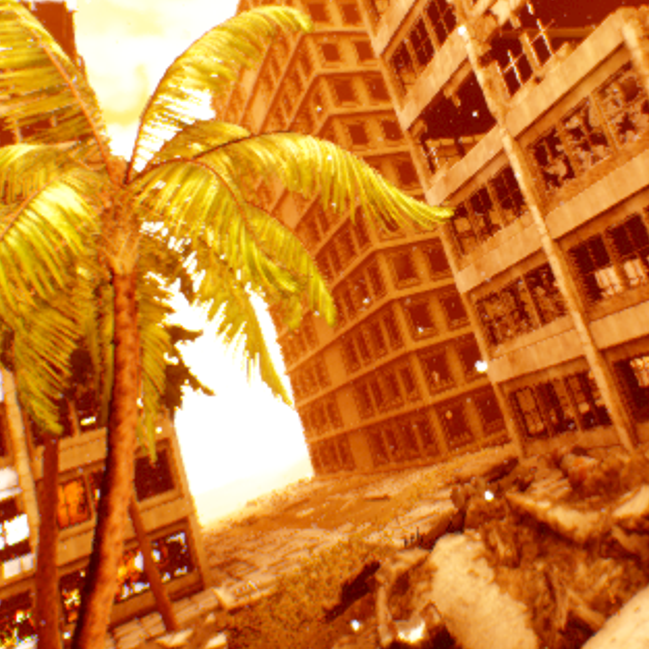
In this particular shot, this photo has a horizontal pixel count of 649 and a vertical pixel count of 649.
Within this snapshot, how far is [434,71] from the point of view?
19.6 meters

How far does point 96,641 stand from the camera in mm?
7287

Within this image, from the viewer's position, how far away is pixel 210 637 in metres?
16.4

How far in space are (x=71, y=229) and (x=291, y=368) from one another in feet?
174

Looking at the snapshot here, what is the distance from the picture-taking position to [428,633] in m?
8.95

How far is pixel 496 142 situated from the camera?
57.9 feet

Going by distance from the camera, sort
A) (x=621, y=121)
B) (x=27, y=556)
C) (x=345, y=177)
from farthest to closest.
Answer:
1. (x=27, y=556)
2. (x=621, y=121)
3. (x=345, y=177)

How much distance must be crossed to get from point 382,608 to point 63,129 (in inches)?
306

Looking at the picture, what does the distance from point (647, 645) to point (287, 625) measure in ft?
35.0

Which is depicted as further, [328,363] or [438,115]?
[328,363]

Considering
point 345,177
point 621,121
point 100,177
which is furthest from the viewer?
point 621,121

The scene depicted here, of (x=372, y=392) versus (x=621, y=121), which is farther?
(x=372, y=392)

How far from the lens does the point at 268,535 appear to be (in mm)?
36141

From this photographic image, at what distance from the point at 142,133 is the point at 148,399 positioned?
10.4ft

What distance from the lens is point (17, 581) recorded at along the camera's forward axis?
2604 cm

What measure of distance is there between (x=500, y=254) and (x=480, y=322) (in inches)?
117

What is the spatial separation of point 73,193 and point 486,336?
16.5 m

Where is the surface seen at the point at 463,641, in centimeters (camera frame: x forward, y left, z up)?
(908, -187, -400)

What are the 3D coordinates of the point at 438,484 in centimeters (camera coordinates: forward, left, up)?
(2490, -433, -564)

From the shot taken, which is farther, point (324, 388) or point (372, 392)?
point (324, 388)

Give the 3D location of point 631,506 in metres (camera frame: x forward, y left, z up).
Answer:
(7.99, -3.76, -2.19)

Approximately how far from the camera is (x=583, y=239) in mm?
15655

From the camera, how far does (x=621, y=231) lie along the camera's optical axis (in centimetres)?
2063
